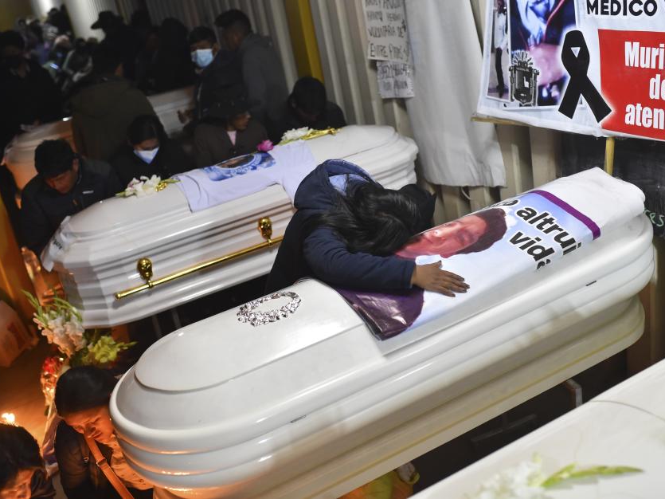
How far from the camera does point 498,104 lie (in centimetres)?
266

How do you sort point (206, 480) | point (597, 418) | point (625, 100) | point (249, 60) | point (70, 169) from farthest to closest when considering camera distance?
point (249, 60) > point (70, 169) > point (625, 100) > point (206, 480) > point (597, 418)

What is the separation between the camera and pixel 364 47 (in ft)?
12.9

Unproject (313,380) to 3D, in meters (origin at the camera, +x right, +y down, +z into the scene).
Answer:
(-0.05, 0.34, 1.74)

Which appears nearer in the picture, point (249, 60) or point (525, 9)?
point (525, 9)

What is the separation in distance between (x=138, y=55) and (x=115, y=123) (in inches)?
96.9

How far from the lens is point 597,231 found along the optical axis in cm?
200

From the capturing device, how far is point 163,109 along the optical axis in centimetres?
536

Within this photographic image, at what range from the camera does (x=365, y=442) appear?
1.88 metres

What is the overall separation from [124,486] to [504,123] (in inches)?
77.8

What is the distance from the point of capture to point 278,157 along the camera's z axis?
127 inches

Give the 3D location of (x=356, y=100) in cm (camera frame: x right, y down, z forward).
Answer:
(16, -98, 433)

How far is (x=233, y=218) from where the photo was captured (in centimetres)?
299

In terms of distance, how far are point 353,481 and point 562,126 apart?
4.67ft

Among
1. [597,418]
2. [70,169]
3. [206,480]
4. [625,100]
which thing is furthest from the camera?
[70,169]

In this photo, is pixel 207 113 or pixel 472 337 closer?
pixel 472 337

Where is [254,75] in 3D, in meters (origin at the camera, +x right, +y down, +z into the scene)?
(-0.53, -1.18, 4.51)

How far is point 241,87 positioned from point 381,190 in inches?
87.6

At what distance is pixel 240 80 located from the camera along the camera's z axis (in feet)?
14.7

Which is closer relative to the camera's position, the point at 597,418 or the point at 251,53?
the point at 597,418

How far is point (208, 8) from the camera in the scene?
746cm

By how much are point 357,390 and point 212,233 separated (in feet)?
4.68

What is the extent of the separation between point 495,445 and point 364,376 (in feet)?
3.17
